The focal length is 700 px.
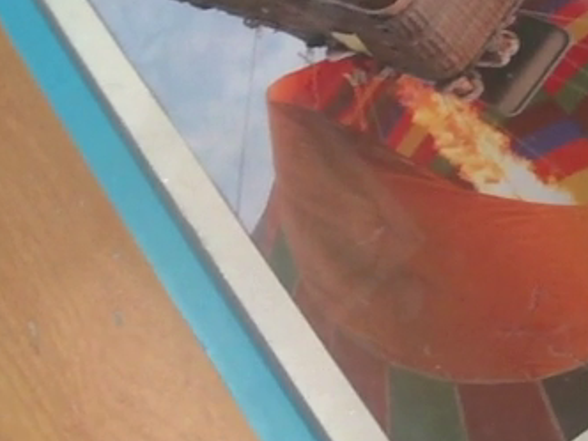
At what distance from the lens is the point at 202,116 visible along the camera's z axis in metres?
0.330

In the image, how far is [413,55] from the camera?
0.989ft

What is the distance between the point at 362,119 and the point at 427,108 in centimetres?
2.9

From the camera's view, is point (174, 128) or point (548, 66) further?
point (174, 128)

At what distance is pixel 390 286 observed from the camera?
0.284m

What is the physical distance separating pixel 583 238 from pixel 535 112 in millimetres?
55

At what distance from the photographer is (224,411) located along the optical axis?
11.72 inches

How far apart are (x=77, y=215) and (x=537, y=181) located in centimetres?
21.4

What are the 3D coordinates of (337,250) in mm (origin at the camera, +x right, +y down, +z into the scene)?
(19, 13, 295)

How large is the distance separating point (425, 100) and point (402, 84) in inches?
0.51

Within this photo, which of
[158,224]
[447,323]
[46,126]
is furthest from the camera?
[46,126]

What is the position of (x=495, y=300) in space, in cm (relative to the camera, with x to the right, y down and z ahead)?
(7.9, 3.1, 26.6)

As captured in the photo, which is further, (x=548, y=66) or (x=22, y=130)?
(x=22, y=130)

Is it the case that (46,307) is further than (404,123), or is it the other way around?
(46,307)

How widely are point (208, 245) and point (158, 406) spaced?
0.244 feet

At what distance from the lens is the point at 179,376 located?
0.309 m

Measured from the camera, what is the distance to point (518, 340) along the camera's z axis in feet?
0.854

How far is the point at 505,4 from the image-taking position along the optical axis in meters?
0.292

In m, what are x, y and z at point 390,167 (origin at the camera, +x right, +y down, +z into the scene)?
(0.041, -0.022, 0.295)

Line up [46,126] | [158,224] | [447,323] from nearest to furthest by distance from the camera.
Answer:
[447,323], [158,224], [46,126]

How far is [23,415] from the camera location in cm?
33.2

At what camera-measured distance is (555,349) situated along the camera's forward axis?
0.255m

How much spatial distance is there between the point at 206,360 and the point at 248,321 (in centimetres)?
2.7
